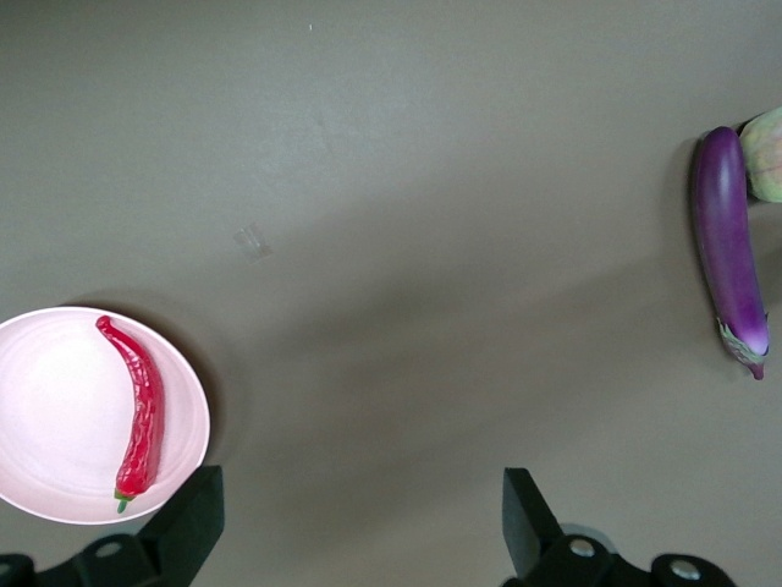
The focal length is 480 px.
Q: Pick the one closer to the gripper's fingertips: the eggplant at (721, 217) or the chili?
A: chili
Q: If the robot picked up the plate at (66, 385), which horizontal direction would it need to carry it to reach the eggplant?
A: right
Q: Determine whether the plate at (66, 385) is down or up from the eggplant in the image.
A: down
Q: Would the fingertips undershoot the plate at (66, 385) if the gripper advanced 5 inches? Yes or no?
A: yes
